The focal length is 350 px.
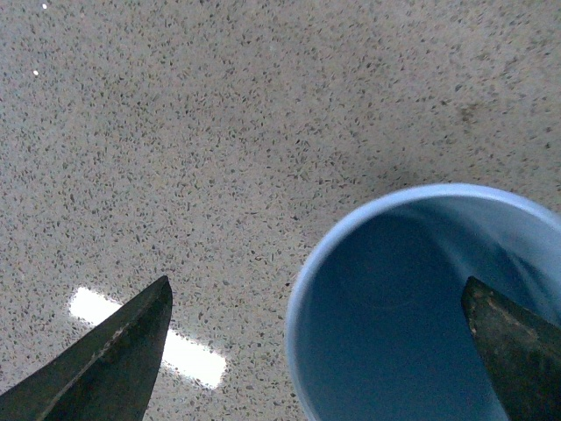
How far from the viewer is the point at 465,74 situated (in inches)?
7.16

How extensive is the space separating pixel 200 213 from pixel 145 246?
40 millimetres

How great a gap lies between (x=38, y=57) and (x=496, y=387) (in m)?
0.29

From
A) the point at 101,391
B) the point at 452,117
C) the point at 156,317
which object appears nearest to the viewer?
the point at 101,391

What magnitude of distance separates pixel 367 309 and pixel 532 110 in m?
0.13

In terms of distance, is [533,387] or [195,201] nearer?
[533,387]

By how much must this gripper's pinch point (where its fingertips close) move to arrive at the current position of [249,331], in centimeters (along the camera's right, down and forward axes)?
(-2.6, 4.3, 9.4)

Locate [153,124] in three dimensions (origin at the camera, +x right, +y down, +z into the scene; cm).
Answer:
(-7.6, -5.5, 21.1)

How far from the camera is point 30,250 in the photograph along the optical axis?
0.22 m

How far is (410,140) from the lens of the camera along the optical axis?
18.5cm

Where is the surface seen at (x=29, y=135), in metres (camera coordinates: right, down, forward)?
(-0.162, -0.052, 0.224)

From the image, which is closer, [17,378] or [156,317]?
[156,317]

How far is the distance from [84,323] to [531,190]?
0.26 metres

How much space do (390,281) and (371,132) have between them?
8.0cm

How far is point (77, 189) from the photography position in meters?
0.22

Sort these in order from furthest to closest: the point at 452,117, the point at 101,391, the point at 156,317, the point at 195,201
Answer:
1. the point at 195,201
2. the point at 452,117
3. the point at 156,317
4. the point at 101,391

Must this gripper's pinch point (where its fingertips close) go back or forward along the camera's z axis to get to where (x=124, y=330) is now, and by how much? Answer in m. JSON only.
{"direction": "back", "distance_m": 0.027}

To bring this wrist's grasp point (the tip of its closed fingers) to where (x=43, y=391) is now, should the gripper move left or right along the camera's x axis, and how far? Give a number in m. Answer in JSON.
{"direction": "left", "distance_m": 0.050}

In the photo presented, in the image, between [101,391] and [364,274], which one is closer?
[101,391]

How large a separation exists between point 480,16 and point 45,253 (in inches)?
11.31

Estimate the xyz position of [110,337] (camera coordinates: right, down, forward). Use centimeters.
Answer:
(-3.5, 2.5, 7.2)

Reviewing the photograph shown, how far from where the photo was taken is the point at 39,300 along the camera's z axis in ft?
0.72

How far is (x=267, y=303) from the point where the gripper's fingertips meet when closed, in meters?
0.10

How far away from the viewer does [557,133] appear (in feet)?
0.57

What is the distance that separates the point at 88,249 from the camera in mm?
215

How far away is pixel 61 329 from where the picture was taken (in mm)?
216

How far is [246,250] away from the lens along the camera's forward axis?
0.647 ft
